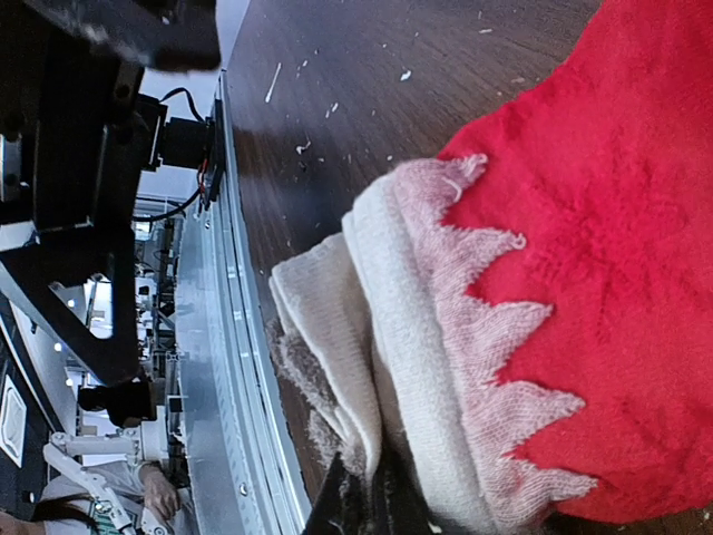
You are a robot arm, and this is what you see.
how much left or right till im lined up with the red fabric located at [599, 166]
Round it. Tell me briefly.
It's 4 cm to the right.
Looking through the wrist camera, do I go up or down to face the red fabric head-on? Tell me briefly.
Camera frame says up.
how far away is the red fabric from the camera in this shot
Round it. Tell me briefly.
Close to 5 cm.
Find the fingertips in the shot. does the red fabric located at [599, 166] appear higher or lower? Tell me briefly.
The red fabric located at [599, 166] is higher in the shot.
